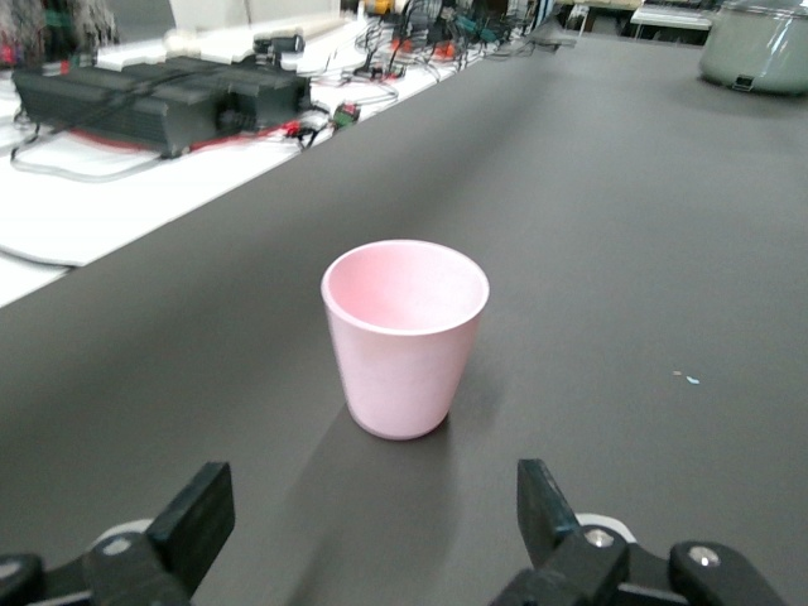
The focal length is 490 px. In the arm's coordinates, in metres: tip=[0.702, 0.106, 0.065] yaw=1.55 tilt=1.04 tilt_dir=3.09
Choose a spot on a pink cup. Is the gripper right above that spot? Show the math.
Pink cup: at (405, 299)
Going straight down, the gripper lands at: (378, 577)
Offset right in the picture ≈ 0.011 m
Offset up in the picture ≈ 0.120 m
Picture right, in the arm's axes = (cos(yaw), sin(yaw)) = (cos(1.55), sin(1.55)) = (0.021, 1.000)
Picture up, in the arm's axes = (-sin(yaw), cos(yaw)) = (-1.000, 0.021)
Move = offset right × picture right + offset up × picture up = 0.011 × (0.021, 1.000) + 0.120 × (-1.000, 0.021) = (-0.120, 0.014) m
Goal = tip + move = (0.702, 0.106) + (-0.120, 0.014) = (0.582, 0.120) m
Distance to move = √((-0.120)² + 0.014²) = 0.121 m
Lined up (within 0.02 m)? 0.121 ≥ 0.02, so no
